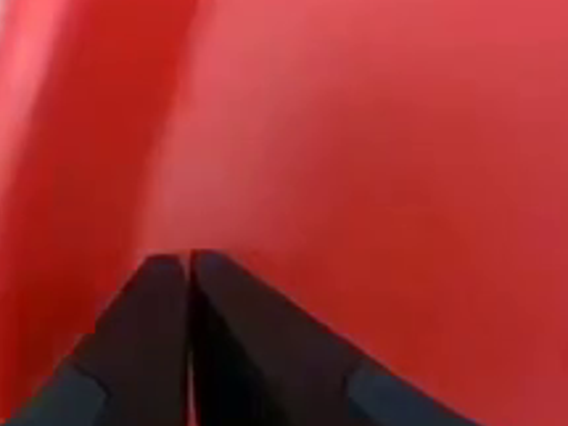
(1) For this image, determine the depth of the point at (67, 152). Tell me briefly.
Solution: In camera coordinates, the point at (67, 152) has a depth of 11.3 cm.
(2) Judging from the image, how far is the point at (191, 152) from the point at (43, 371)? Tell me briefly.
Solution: The distance separating the point at (191, 152) and the point at (43, 371) is roughly 3.6 cm.
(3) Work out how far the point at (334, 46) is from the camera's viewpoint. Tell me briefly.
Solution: The distance between the lens and the point at (334, 46) is 11.7 cm.
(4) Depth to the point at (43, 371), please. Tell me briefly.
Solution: Seen from the camera, the point at (43, 371) lies at a depth of 11.6 cm.
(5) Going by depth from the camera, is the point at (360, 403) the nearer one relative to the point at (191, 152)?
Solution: Yes
